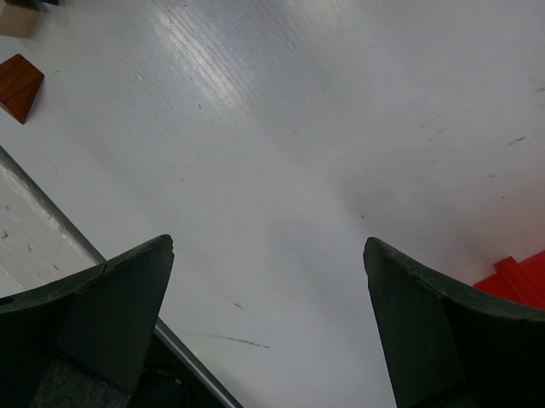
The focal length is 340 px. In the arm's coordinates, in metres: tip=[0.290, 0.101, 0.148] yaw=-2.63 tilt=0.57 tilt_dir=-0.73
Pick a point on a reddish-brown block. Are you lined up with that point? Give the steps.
Reddish-brown block: at (21, 80)
Where the gripper would land: (308, 170)
Offset right in the image ~ -0.253 m
Offset up in the image ~ 0.073 m
Image right, in the arm's axes = (cos(yaw), sin(yaw)) = (cos(-2.63), sin(-2.63)) = (-0.872, -0.490)
Image up, in the arm's axes = (-sin(yaw), cos(yaw)) = (0.490, -0.872)
Move = offset right * image right + offset up * image up = -0.253 * (-0.872, -0.490) + 0.073 * (0.490, -0.872) = (0.256, 0.060) m
Goal = tip + move = (0.290, 0.101) + (0.256, 0.060) = (0.546, 0.161) m
Distance to move = sqrt(0.256**2 + 0.060**2) = 0.263 m
Lined up (within 0.02 m)? 0.263 >= 0.02, so no
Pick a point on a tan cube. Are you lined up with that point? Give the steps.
Tan cube: at (20, 16)
Where the gripper would land: (308, 170)
Offset right in the image ~ -0.235 m
Offset up in the image ~ 0.121 m
Image right, in the arm's axes = (cos(yaw), sin(yaw)) = (cos(-2.63), sin(-2.63)) = (-0.872, -0.490)
Image up, in the arm's axes = (-sin(yaw), cos(yaw)) = (0.490, -0.872)
Move = offset right * image right + offset up * image up = -0.235 * (-0.872, -0.490) + 0.121 * (0.490, -0.872) = (0.264, 0.010) m
Goal = tip + move = (0.290, 0.101) + (0.264, 0.010) = (0.554, 0.111) m
Distance to move = sqrt(0.264**2 + 0.010**2) = 0.264 m
Lined up (within 0.02 m)? 0.264 >= 0.02, so no
